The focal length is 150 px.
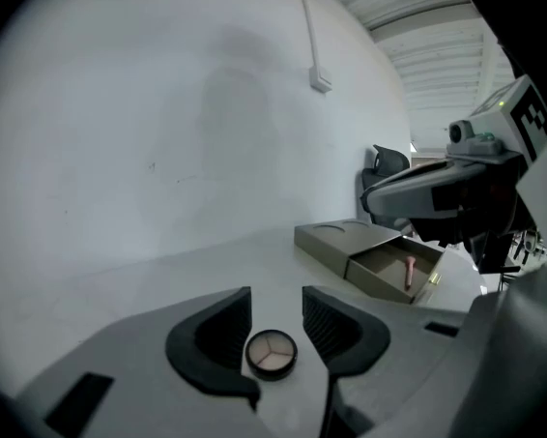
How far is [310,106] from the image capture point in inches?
17.20

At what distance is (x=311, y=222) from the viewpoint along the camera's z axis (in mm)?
538

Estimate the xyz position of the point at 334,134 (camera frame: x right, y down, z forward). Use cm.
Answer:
(25.3, -35.1, 52.4)

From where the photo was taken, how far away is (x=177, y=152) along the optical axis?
0.28 meters

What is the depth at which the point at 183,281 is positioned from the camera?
22.7 cm

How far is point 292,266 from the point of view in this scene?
282mm

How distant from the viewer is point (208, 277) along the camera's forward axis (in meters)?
0.24

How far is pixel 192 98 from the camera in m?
0.26

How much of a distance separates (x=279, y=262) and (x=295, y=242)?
98mm

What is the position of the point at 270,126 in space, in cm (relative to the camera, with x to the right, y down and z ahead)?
(-1.1, -27.0, 37.9)

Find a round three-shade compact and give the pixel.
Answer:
(271, 353)

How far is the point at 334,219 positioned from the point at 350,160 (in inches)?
11.62

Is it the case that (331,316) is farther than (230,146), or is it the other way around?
(230,146)

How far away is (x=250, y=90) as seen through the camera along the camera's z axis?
32.6cm

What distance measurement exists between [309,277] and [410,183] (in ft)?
0.70

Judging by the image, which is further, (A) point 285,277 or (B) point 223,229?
(B) point 223,229

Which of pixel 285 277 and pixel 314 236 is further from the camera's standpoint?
pixel 314 236

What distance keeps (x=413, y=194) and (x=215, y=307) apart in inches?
6.05
